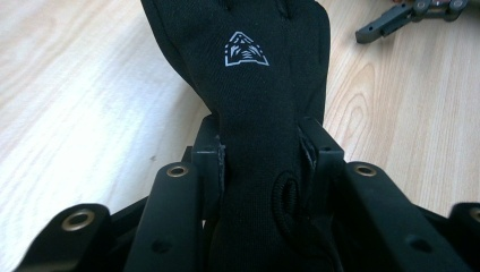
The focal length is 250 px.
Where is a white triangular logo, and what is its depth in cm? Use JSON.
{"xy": [245, 50], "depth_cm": 9.7}
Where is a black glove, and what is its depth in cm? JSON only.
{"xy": [260, 85], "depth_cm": 9.2}
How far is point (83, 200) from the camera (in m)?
0.144
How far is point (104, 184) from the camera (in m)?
0.149
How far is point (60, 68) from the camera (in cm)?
16.9
